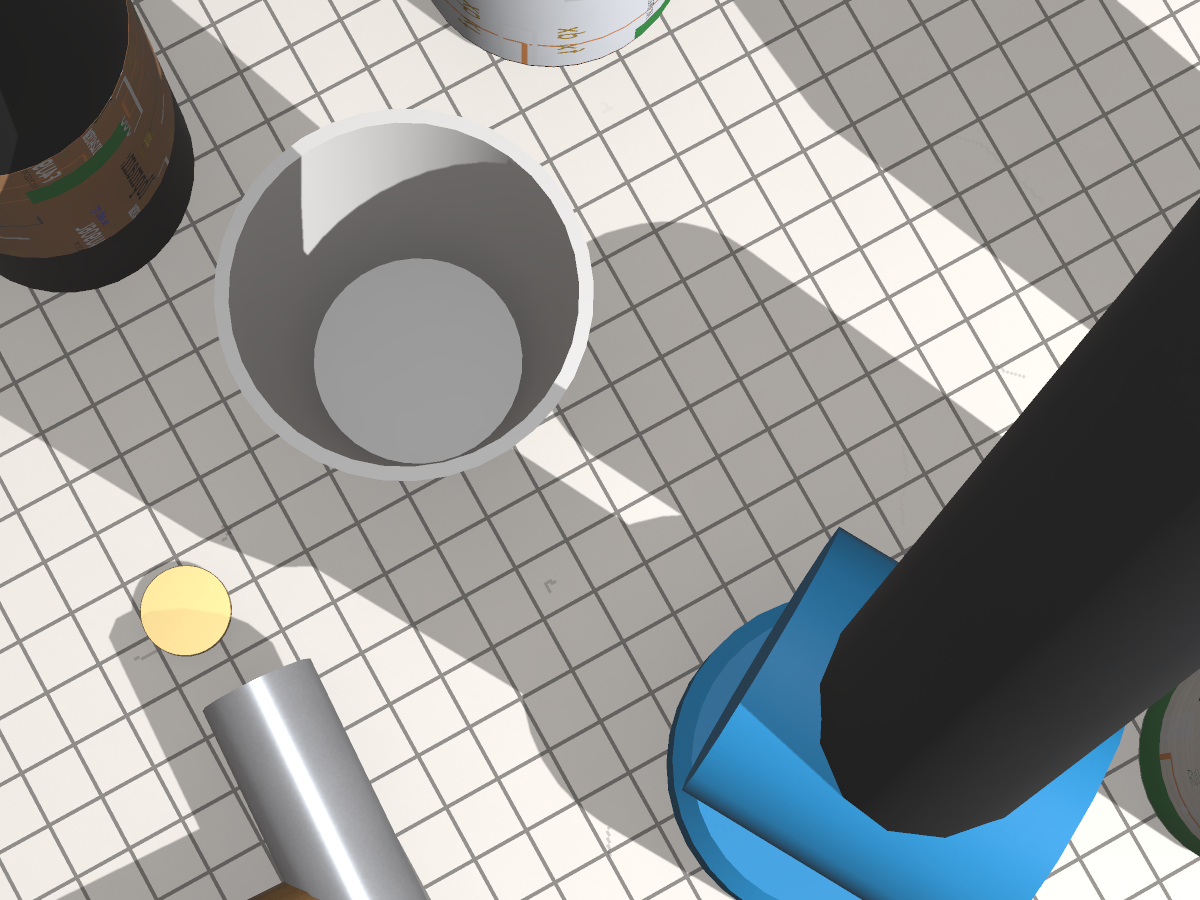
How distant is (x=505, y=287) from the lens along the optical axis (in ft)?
2.18

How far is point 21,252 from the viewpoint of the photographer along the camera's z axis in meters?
0.63

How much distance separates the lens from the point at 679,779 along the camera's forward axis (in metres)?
0.63

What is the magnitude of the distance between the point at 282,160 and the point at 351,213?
0.04 m

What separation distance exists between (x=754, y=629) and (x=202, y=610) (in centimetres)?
12.9

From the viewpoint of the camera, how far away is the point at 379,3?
0.69m

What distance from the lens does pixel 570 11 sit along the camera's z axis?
0.64 meters

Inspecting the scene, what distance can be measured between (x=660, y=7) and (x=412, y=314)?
3.66 inches

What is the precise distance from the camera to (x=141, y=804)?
2.162 feet

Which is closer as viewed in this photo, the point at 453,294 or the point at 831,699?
the point at 831,699

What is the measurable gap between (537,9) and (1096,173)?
14.5 cm

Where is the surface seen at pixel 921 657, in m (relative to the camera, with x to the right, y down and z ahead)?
(0.049, 0.032, 0.441)

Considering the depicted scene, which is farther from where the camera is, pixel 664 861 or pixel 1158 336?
pixel 664 861

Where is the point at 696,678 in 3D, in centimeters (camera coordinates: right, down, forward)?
(2.1, 5.1, 63.5)

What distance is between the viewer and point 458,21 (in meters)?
0.67

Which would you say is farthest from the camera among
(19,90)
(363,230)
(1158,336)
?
(363,230)

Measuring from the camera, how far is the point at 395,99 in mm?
684
